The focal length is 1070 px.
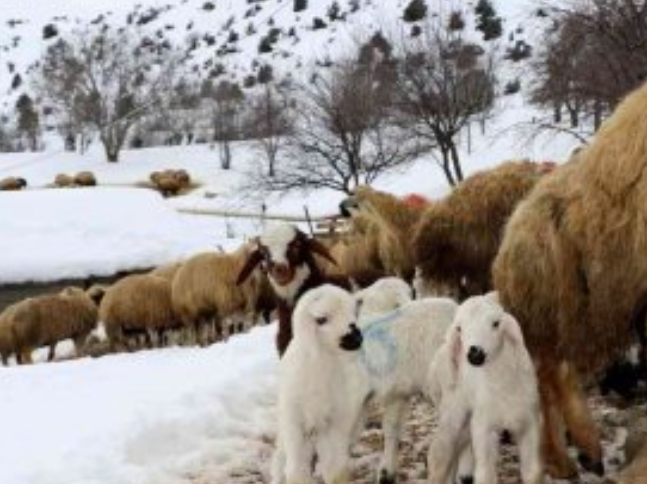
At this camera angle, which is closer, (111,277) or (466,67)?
(111,277)

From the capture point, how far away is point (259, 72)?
239 feet

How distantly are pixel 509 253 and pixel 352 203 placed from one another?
7.46 meters

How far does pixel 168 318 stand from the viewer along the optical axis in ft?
68.8

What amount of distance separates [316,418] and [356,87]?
33.0 metres

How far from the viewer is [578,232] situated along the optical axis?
552cm

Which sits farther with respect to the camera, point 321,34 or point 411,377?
point 321,34

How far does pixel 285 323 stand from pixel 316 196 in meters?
38.0

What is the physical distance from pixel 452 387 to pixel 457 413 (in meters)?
0.17

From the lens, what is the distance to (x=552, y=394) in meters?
6.09

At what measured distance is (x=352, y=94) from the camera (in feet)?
118

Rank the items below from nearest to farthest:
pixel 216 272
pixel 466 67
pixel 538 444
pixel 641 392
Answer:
pixel 538 444 → pixel 641 392 → pixel 216 272 → pixel 466 67

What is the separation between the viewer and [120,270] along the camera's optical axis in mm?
32145

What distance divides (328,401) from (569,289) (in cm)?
139

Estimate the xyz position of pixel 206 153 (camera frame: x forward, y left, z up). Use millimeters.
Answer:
(61542, 6350, 4928)

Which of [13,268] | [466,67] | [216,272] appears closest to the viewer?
[216,272]

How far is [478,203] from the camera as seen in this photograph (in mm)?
8956

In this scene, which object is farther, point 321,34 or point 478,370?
point 321,34

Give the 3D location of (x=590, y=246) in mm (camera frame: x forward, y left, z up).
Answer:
(5467, -1393, -24)

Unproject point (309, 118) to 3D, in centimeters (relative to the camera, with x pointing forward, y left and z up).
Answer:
(3987, 47, 456)

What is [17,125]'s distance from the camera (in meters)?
79.7

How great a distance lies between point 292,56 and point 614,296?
70.6 meters

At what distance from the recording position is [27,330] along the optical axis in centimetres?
2228
